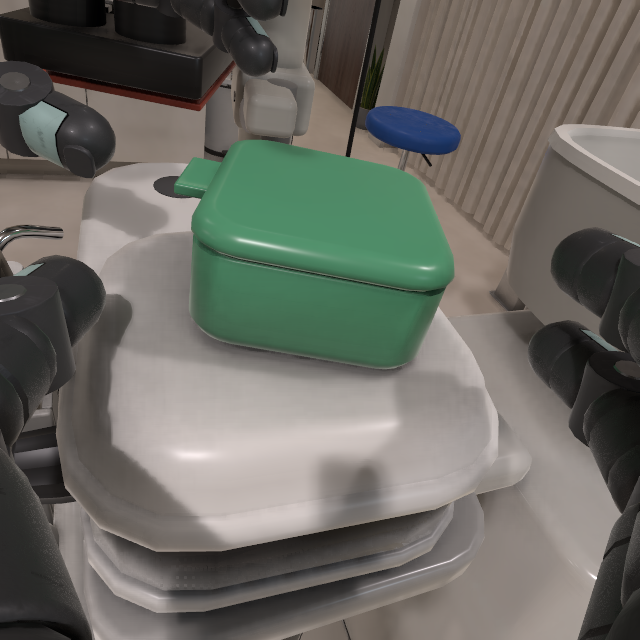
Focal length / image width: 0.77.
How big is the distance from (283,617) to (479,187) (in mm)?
2480

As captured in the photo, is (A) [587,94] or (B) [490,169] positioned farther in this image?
(B) [490,169]

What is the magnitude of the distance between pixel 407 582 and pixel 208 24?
28.5 centimetres

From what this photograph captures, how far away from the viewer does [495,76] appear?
89.22 inches

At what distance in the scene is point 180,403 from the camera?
0.147 meters

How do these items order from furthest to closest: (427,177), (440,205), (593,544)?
(427,177)
(440,205)
(593,544)

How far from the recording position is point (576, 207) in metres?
0.320

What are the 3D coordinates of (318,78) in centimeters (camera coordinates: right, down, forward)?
(-1.2, -200.3, 415.8)

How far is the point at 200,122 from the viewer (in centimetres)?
209.9

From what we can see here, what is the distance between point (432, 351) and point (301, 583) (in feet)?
0.315

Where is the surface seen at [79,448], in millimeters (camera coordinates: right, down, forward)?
(-70, 37, 146)

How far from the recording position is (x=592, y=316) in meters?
0.317

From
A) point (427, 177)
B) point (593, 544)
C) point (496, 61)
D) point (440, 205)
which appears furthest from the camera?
point (427, 177)

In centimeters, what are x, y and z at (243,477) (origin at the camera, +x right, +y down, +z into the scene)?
(-2.1, 4.4, 14.0)

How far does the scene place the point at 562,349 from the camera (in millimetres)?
148

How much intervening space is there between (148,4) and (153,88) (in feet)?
0.387

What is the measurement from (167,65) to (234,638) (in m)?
0.373

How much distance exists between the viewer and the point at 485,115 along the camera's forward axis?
7.770ft

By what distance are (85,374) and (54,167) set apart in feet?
7.475

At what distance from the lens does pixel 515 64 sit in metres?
2.174

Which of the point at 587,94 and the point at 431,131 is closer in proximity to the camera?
the point at 431,131

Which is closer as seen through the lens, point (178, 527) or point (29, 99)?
point (178, 527)

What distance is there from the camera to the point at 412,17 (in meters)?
2.698
